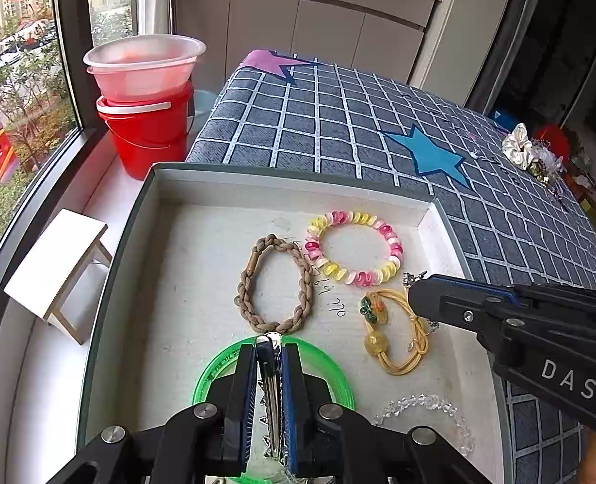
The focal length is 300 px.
Tell me if the tray seen at (151, 197) is farther away than pixel (111, 309). Reply YES or NO.
YES

How far is pixel (484, 378) from me, looking through this camera? Answer in inches. A rough figure will do. Just the number.
5

Depth reading at pixel (325, 314)? Answer in inches. A rough figure will do. Just the number.
7

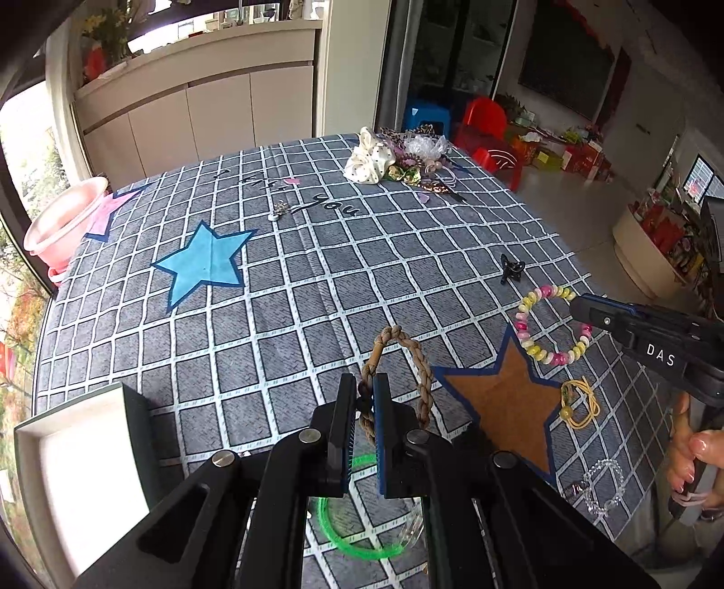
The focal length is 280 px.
Tell me if pixel (331, 491) is farther away than pixel (436, 298). Reply YES or NO.
NO

How far is pixel (326, 463) from me, looking through this camera? Answer in inches. A rough figure will do. Just the number.
3

Depth reading at the grey checked cloth seen at (290, 290)? Answer in inches. A rough figure will do. Just the number.
10

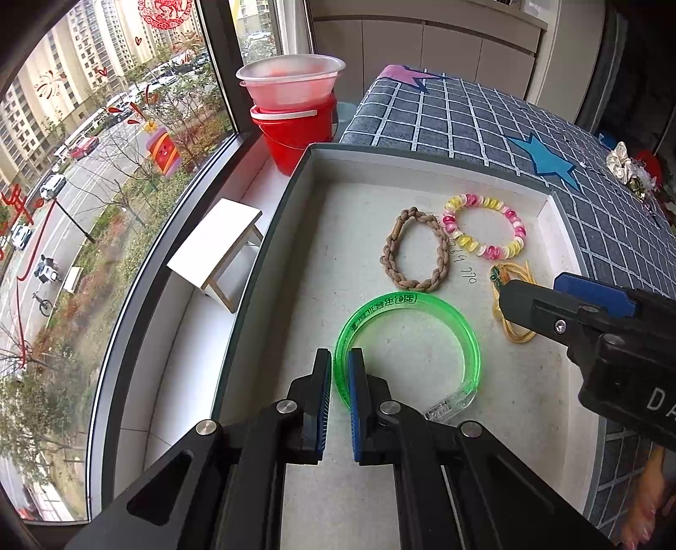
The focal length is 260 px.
Tell me if the shallow tray seen at (422, 153) is farther away than pixel (247, 310). Reply YES or NO.
YES

How far is pixel (178, 201) from me, looking through this camera? Answer in inches. A rough figure will do. Just the number.
29

Depth reading at pixel (140, 338)? Answer in inches. A rough figure will do. Just the number.
23

